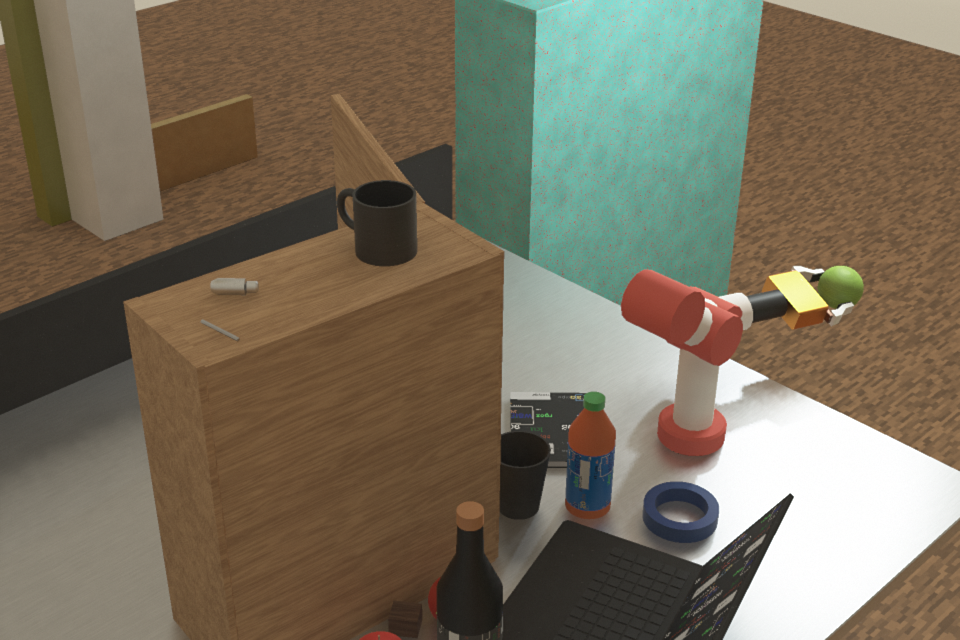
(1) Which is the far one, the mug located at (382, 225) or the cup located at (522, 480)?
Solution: cup
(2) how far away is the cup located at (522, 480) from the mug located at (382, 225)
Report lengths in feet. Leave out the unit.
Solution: 1.6
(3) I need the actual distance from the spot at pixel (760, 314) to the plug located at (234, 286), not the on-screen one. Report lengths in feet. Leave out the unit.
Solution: 3.3
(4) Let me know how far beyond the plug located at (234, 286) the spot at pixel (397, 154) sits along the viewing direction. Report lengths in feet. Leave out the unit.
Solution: 11.4
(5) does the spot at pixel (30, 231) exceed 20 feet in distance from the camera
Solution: no
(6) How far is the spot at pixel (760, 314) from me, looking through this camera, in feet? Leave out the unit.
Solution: 7.0
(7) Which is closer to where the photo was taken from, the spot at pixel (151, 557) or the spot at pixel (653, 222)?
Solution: spot at pixel (151, 557)
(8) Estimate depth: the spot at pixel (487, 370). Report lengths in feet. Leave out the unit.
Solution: 5.3
